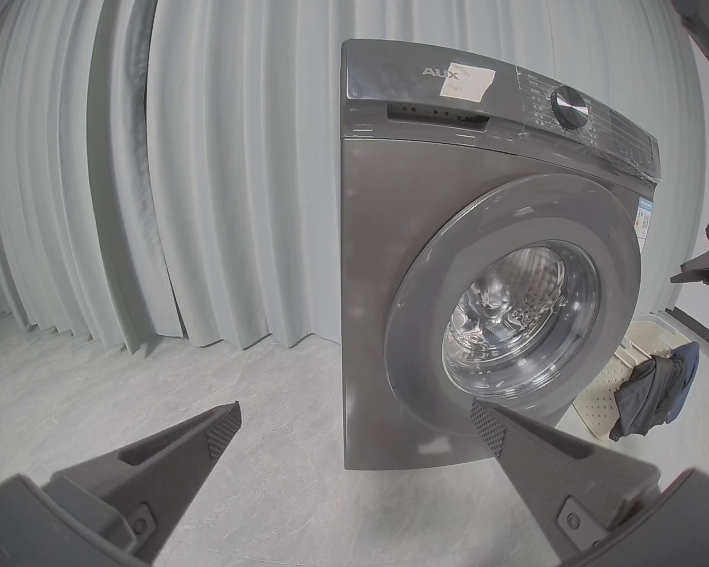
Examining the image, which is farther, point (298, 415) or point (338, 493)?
point (298, 415)

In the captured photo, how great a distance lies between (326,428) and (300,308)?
1.543ft

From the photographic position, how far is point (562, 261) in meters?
0.346

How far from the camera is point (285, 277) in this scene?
2.880 ft

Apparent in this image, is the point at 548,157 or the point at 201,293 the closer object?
the point at 548,157

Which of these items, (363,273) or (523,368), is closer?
(363,273)

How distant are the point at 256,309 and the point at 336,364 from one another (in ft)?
1.294

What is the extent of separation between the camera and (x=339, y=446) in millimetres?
610

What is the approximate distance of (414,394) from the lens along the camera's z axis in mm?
367

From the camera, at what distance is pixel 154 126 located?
58.6 cm

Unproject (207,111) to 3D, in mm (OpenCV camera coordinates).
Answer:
(-465, -546, 604)

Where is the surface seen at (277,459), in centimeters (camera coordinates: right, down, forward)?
(-20.6, 47.8, 56.2)

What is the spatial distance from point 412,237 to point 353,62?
0.213 metres

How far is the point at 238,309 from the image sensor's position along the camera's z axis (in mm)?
908

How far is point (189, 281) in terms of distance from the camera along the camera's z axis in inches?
33.46

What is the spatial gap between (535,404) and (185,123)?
4.100 feet

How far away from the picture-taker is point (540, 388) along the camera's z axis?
0.380m
